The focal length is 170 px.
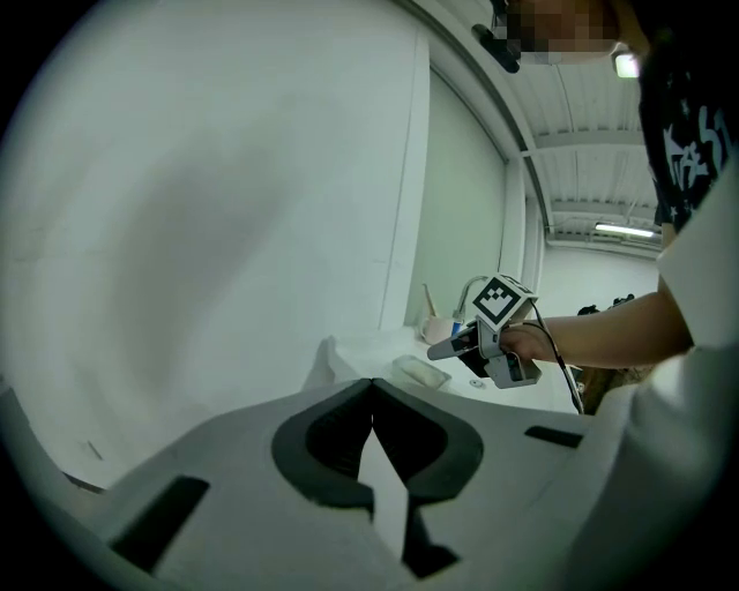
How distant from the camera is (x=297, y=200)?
0.313 metres

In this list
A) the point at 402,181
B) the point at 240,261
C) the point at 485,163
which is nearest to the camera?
the point at 240,261

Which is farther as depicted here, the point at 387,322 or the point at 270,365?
the point at 387,322

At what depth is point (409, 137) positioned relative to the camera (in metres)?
0.442

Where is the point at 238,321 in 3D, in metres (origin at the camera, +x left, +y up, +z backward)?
(0.256, -0.052, -0.288)

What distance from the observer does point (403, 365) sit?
36.7 centimetres

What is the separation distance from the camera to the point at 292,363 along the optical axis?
36.8 cm

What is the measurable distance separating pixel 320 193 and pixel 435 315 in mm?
476

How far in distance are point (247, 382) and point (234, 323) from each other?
0.138m

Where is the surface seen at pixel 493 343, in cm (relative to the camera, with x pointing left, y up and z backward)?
(-17.5, -7.0, -21.4)

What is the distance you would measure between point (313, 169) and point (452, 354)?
0.456 meters

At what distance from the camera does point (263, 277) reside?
1.003ft

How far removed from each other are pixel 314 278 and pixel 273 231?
0.423 ft

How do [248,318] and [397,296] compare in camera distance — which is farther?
[397,296]

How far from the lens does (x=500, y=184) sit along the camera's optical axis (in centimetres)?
143.2

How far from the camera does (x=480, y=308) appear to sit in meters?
0.235

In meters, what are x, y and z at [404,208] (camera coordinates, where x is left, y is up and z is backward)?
(-0.100, 0.254, -0.478)

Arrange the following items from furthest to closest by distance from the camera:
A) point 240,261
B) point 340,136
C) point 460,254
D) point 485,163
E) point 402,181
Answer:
1. point 485,163
2. point 460,254
3. point 402,181
4. point 340,136
5. point 240,261

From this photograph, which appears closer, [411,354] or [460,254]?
[411,354]

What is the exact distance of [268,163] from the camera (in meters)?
0.263

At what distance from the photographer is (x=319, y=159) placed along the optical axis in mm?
317

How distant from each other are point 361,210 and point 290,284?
24.3cm

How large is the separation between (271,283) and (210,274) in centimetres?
11.6
